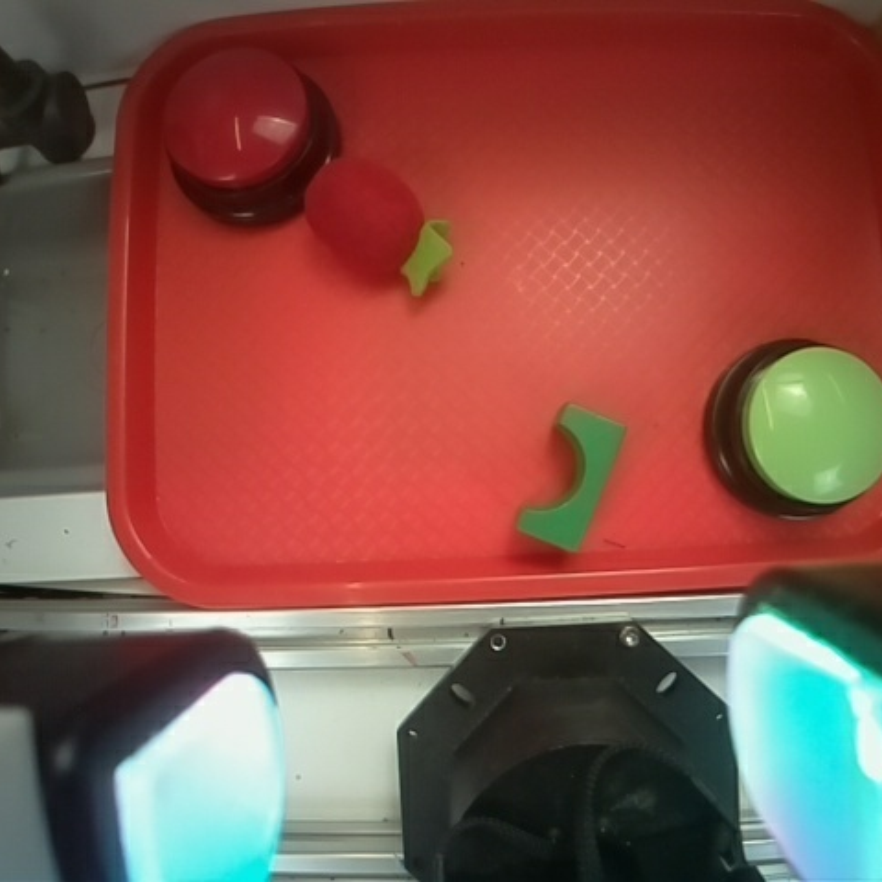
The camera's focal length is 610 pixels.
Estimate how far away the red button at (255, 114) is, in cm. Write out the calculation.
Actual size ≈ 8.2 cm
Edge pixels: (200, 207), (286, 63)
Size in pixels = sqrt((286 - 200)^2 + (207 - 63)^2) = 168 px
Distance from the camera = focal length * actual size / size in pixels = 610 * 8.2 / 168 = 29.8 cm
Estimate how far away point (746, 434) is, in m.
0.280
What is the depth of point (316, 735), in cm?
29.3
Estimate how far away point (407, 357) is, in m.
0.305
